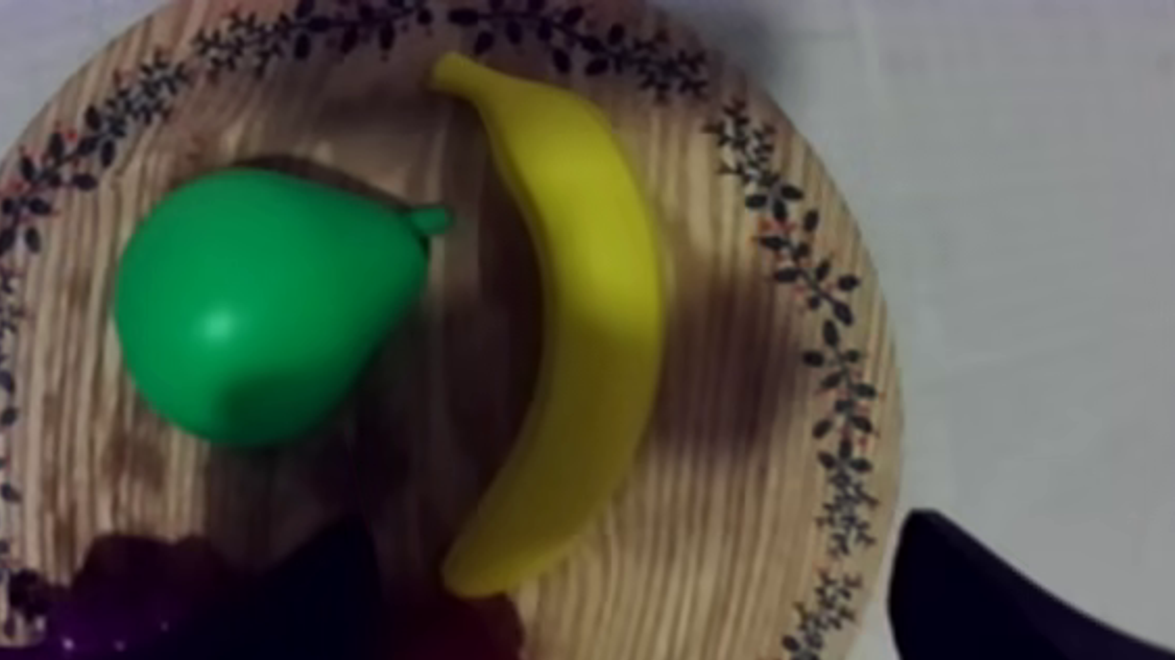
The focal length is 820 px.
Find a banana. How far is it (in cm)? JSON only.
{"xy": [560, 157], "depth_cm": 19.6}
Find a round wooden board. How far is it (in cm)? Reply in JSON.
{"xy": [691, 621], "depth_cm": 25.3}
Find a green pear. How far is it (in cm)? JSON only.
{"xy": [272, 266], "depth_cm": 15.5}
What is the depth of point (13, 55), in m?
0.166
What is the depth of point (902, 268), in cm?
26.4
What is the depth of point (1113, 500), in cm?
31.5
